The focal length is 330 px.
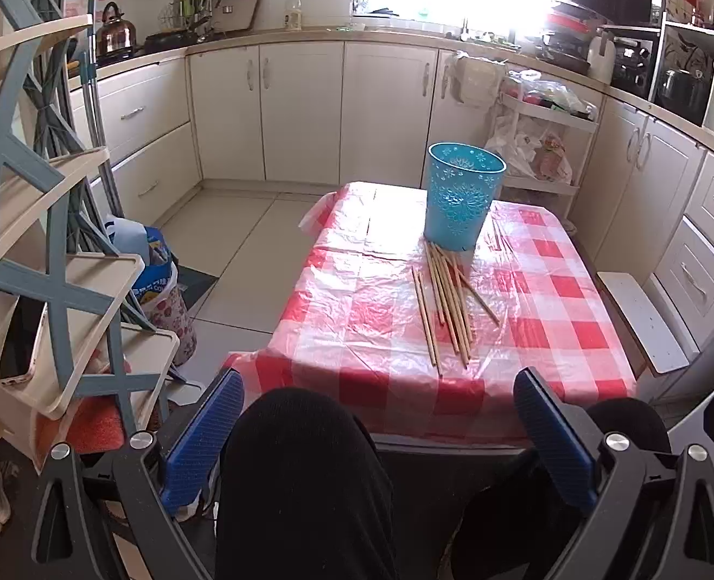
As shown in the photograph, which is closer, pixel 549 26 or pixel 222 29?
pixel 549 26

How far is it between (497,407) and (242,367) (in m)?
0.321

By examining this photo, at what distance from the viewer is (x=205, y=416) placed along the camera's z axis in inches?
3.42

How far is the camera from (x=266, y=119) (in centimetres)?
132.0

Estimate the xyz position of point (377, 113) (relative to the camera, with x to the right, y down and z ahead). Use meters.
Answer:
(0.077, -0.727, 1.245)

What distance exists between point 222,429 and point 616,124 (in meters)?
1.496

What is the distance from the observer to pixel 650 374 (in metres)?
0.564

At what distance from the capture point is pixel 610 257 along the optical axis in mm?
1010

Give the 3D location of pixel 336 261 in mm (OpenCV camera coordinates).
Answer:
(-32, -45, 521)

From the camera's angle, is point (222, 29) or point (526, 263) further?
point (222, 29)

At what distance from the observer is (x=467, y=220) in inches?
20.29

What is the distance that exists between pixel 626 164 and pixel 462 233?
95.4 cm

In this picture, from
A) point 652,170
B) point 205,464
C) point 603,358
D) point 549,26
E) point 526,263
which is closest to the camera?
point 205,464

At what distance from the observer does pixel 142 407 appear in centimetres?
40.0

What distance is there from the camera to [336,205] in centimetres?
65.3

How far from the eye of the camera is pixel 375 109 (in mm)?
1233

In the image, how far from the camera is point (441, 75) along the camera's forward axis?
108.4 cm

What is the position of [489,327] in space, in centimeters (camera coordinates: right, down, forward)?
(18.0, 5.3, 43.0)

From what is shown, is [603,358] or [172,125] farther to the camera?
[172,125]

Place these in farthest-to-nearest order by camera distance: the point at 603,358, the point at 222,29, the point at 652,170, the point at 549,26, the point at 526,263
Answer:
the point at 222,29 > the point at 549,26 > the point at 652,170 > the point at 526,263 > the point at 603,358

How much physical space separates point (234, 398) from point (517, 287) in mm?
491

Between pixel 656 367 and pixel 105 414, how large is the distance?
3.453ft

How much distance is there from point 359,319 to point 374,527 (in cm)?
26.9
